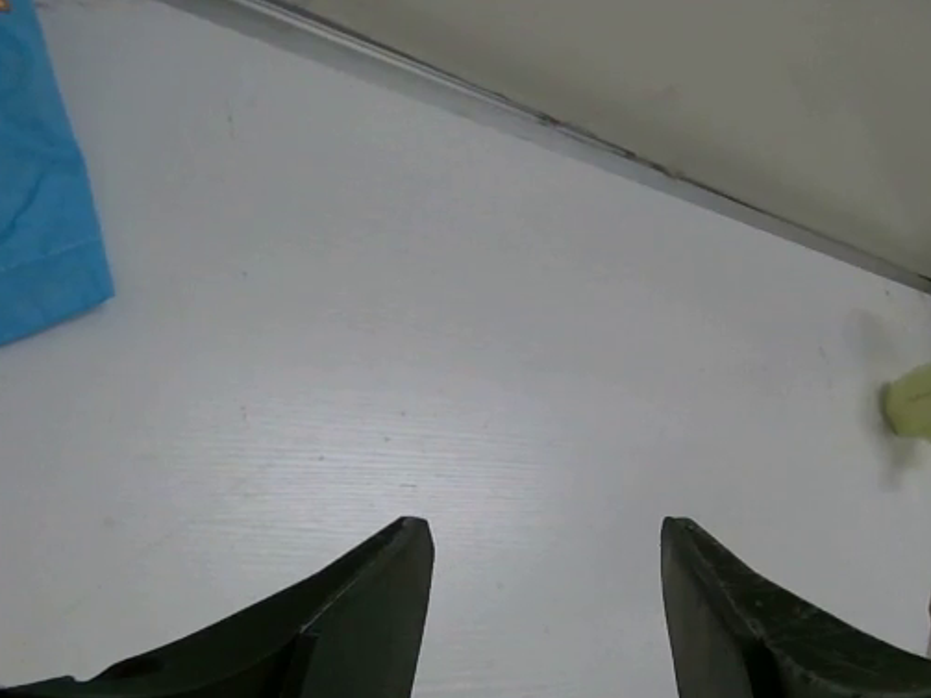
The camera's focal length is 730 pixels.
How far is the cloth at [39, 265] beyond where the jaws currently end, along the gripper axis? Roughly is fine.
8 inches
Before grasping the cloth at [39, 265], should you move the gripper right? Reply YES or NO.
NO
